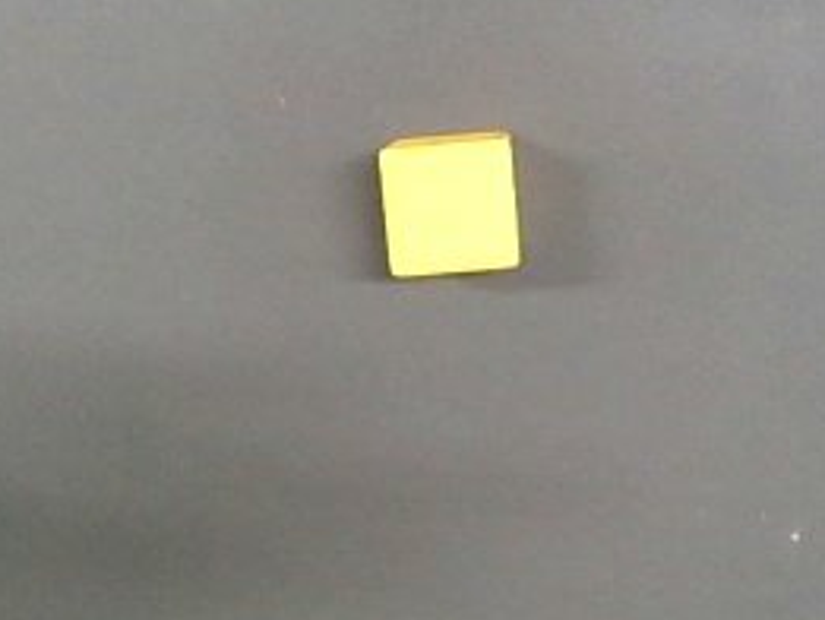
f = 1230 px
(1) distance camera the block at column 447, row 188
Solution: In this image, the depth of the block at column 447, row 188 is roughly 465mm.
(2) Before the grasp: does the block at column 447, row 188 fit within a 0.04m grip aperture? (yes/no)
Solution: No
